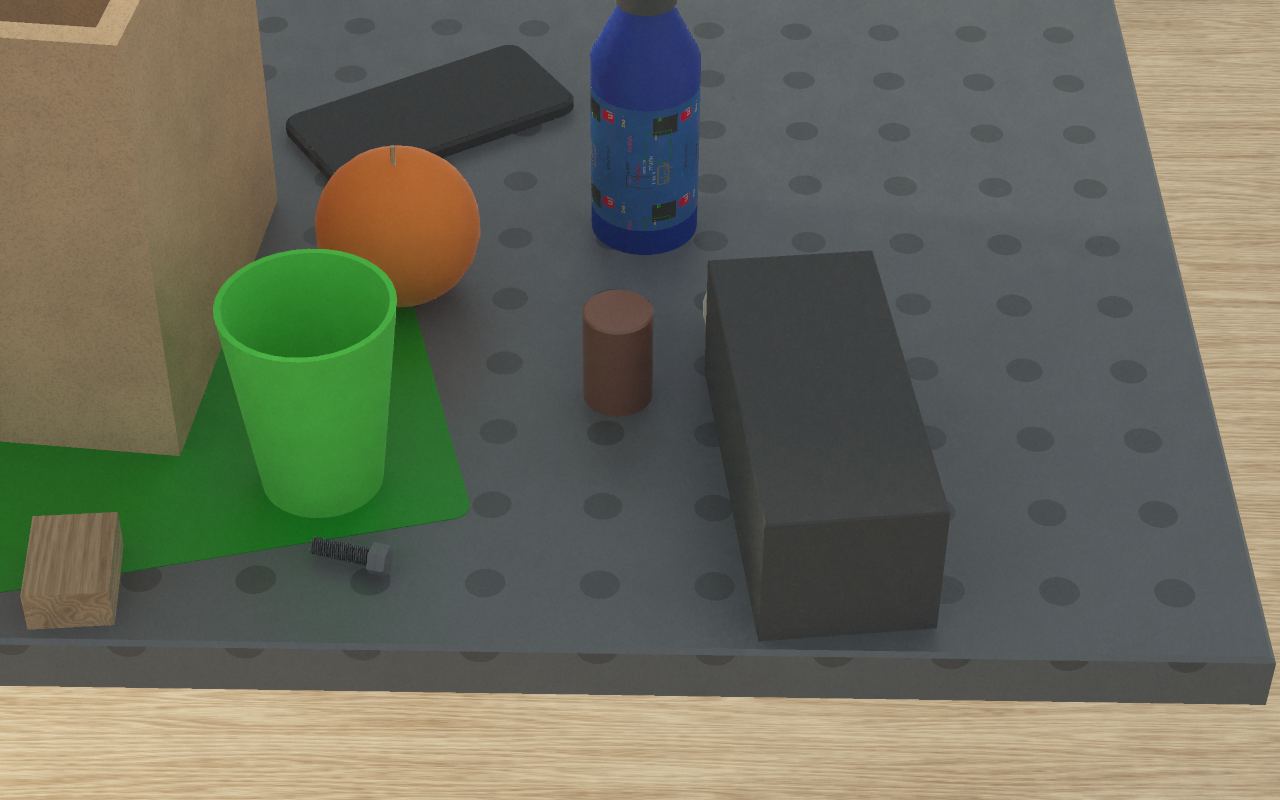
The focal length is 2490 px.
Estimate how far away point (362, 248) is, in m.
1.18
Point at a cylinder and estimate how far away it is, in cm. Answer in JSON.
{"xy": [617, 352], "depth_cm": 113.5}
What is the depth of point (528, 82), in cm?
136.0
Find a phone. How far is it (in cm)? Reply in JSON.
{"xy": [434, 109], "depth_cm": 133.9}
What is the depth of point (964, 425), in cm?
115.8
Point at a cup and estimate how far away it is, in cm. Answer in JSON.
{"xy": [317, 399], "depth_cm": 105.1}
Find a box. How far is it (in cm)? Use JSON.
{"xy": [823, 448], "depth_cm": 104.3}
